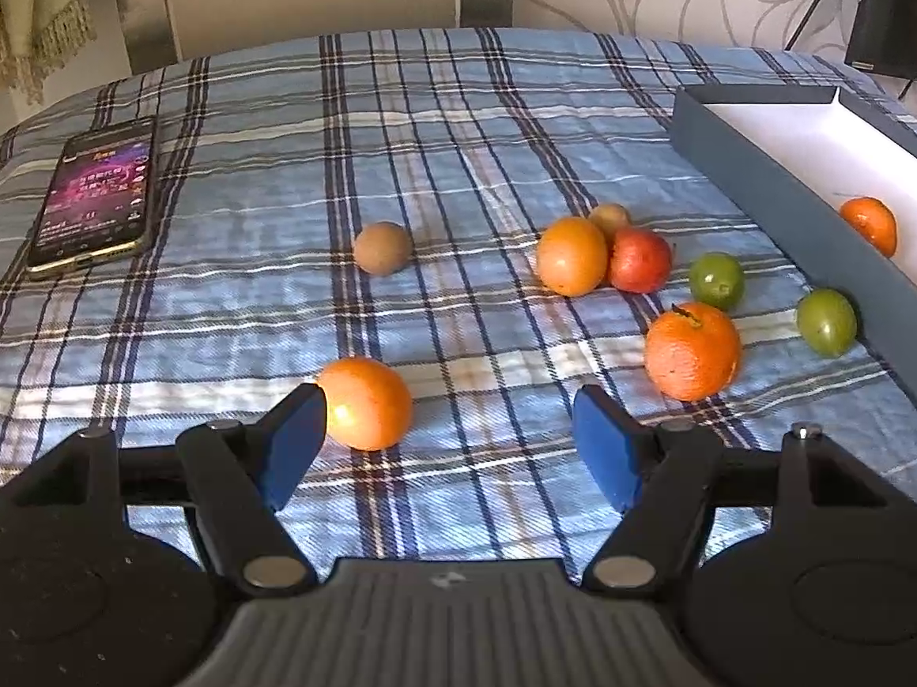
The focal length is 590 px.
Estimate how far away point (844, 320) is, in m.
0.218
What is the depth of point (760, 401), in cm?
20.8
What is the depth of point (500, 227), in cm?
29.7
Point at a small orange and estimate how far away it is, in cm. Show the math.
Pixel: (366, 396)
Endpoints: (357, 356), (377, 449)
Apparent size = sqrt((377 - 357)**2 + (449 - 356)**2) = 95 px
Actual size ~ 3.2 cm
Distance from the camera = focal length * actual size / apparent size = 590 * 3.2 / 95 = 19.9 cm
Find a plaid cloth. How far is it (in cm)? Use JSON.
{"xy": [472, 139], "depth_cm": 37.0}
